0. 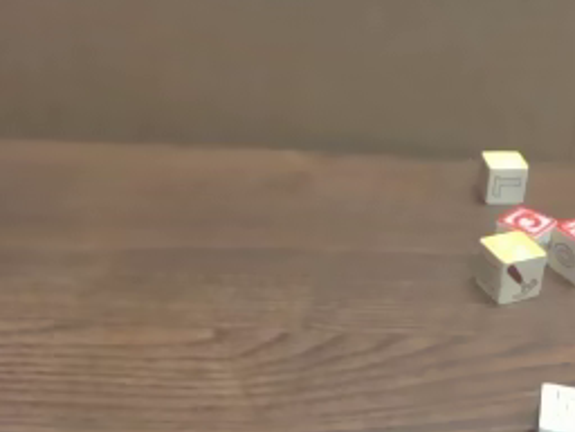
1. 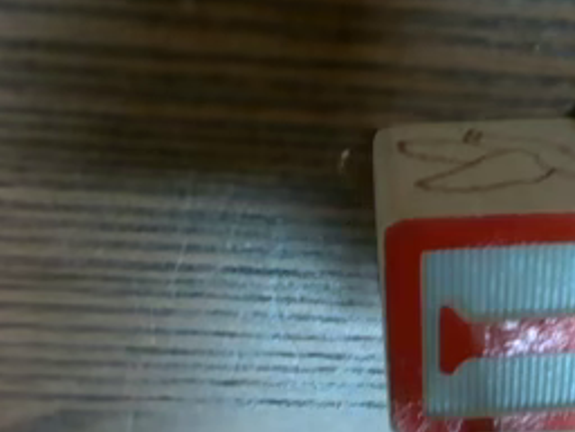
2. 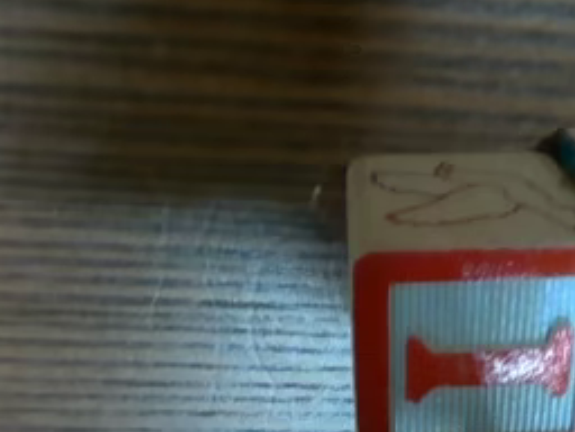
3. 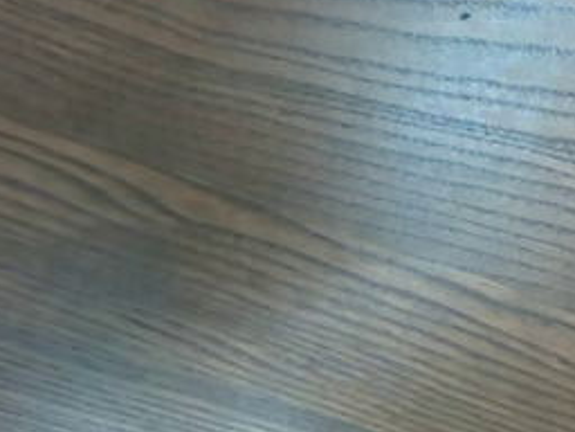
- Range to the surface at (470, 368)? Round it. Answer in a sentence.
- I'd say 0.28 metres.
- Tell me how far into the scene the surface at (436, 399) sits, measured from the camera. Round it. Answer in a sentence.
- The camera is 0.28 metres from the surface at (436, 399).
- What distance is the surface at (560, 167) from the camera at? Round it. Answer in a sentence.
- It's roughly 0.26 metres from the lens.
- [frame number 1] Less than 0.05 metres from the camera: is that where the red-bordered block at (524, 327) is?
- No
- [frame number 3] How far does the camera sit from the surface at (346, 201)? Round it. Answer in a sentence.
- The camera is 0.27 metres from the surface at (346, 201).
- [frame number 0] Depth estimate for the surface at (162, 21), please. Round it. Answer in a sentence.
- It's roughly 0.61 metres from the lens.
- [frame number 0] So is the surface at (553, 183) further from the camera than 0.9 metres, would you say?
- No
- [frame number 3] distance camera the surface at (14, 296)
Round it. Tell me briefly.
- 0.28 metres.
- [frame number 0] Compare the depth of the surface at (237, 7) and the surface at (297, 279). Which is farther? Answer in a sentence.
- The surface at (237, 7) is the more distant one.
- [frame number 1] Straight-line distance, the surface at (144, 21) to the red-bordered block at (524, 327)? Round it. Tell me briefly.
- Looks like 0.06 metres.
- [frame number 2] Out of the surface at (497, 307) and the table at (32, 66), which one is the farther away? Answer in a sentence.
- It's the table at (32, 66).
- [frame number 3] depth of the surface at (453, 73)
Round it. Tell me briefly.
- About 0.25 metres from the camera.
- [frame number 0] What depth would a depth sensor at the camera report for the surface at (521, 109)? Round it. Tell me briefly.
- Looks like 0.59 metres.
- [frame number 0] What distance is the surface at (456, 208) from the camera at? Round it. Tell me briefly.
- 0.53 metres, roughly.
